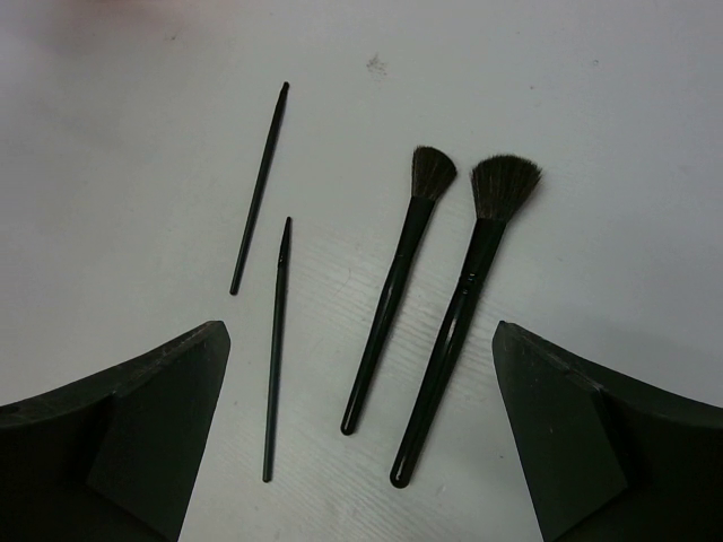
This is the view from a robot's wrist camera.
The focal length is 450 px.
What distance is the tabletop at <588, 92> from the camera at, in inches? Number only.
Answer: 10.4
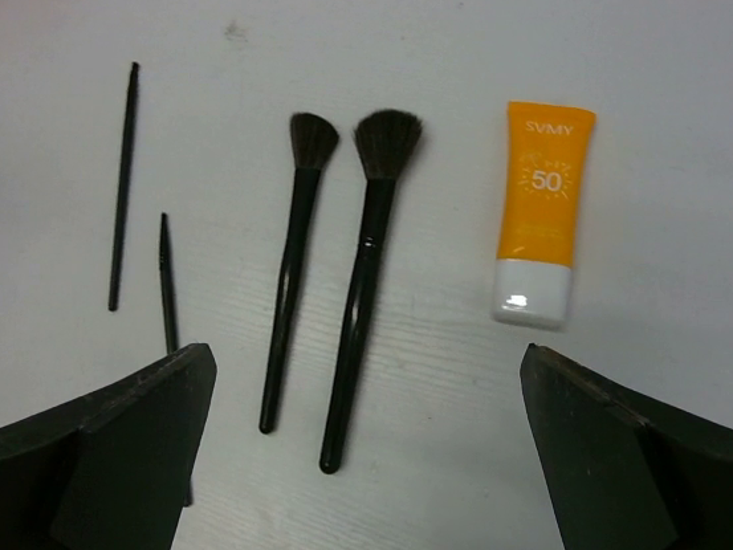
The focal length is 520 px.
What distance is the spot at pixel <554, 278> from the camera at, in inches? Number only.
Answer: 9.6
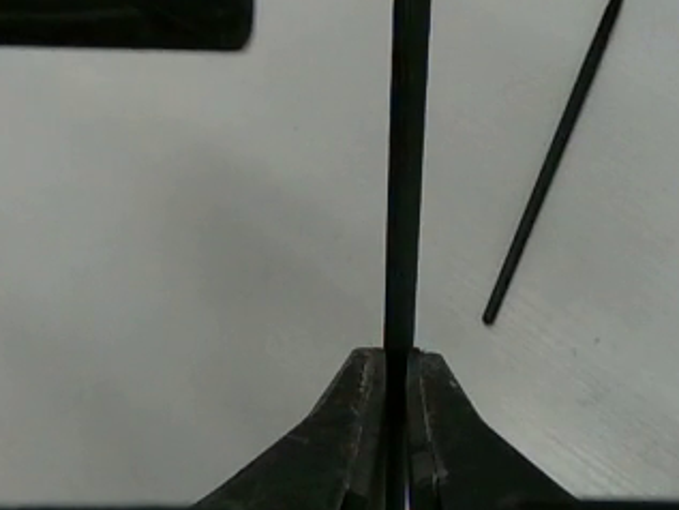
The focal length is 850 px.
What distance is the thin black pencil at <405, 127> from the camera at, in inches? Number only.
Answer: 5.6
